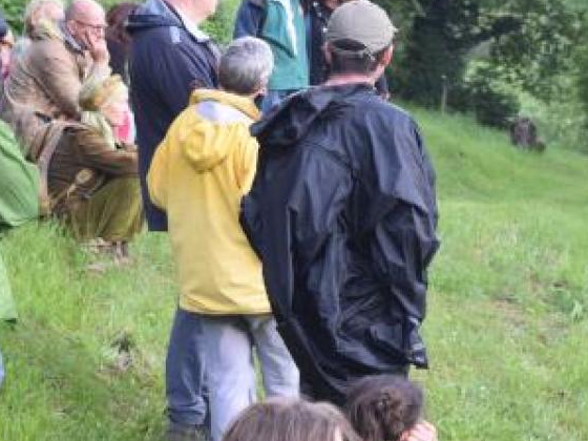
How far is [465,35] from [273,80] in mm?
24490

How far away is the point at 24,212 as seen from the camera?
3.86 metres

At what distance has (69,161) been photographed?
871 cm

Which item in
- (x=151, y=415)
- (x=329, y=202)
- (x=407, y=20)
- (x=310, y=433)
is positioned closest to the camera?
(x=310, y=433)

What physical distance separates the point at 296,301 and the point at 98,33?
4.64 meters

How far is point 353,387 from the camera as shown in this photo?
463 cm

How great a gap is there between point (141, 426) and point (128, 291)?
1813 millimetres

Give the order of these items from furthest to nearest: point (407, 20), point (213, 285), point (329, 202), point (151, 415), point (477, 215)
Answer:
1. point (407, 20)
2. point (477, 215)
3. point (151, 415)
4. point (213, 285)
5. point (329, 202)

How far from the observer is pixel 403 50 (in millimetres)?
31119

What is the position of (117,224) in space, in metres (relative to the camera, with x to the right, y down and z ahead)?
(-1.09, 0.02, 8.88)

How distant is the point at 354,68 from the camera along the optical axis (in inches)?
186

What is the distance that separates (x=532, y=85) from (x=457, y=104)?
414 cm

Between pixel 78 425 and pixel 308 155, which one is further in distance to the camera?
pixel 78 425

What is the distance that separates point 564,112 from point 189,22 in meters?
38.7

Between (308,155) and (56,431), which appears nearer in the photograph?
(308,155)

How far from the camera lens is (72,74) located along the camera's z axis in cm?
879

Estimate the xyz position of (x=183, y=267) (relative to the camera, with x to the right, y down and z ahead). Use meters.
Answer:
(-0.43, 0.18, 5.61)

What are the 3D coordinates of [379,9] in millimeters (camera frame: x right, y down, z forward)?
(284, -700, 4684)

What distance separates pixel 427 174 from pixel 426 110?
2516cm

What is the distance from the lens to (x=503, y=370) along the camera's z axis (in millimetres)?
8434

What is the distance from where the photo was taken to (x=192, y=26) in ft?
20.2

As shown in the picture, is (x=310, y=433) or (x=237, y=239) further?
(x=237, y=239)

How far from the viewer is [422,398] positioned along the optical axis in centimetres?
453
